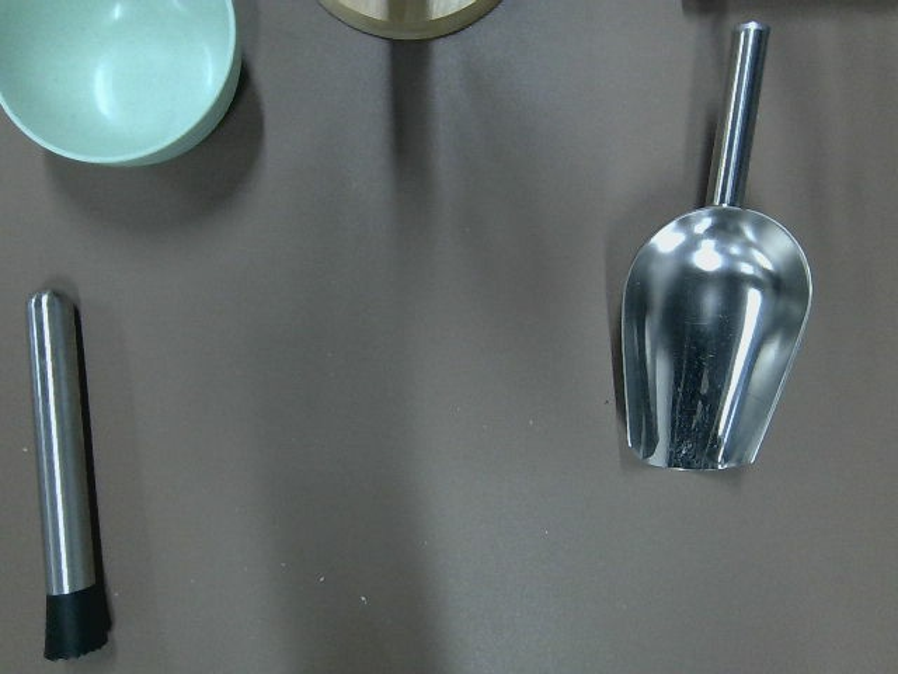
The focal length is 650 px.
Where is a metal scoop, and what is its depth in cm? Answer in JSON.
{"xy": [719, 284], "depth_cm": 34.0}
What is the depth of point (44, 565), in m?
0.38
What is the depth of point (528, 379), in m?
0.38
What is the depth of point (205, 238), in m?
0.39
